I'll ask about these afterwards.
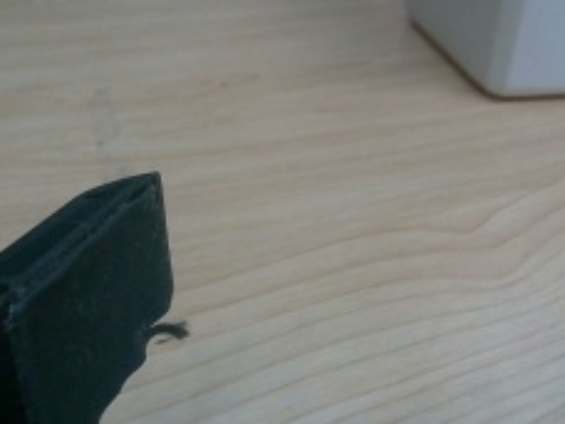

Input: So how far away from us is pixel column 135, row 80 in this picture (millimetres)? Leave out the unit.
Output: 302
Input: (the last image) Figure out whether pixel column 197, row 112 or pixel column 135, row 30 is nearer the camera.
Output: pixel column 197, row 112
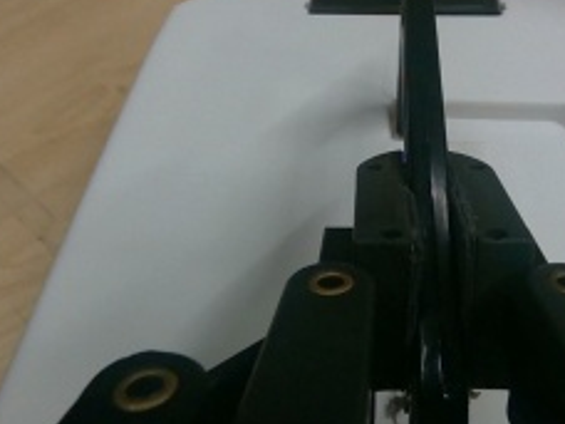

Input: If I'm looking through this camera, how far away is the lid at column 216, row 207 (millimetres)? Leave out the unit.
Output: 169
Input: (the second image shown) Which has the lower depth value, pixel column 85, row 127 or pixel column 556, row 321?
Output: pixel column 556, row 321
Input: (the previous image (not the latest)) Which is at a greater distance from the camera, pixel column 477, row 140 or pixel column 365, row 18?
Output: pixel column 365, row 18
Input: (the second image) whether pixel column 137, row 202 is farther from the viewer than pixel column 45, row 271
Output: no
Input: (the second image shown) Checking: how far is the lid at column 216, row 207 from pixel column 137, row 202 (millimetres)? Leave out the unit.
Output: 24
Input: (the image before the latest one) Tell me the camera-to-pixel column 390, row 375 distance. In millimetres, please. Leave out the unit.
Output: 152
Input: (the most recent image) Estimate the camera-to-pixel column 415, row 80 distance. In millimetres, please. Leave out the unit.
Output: 110
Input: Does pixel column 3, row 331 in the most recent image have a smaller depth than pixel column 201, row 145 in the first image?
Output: yes
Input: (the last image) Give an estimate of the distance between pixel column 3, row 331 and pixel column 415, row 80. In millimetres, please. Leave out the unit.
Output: 165
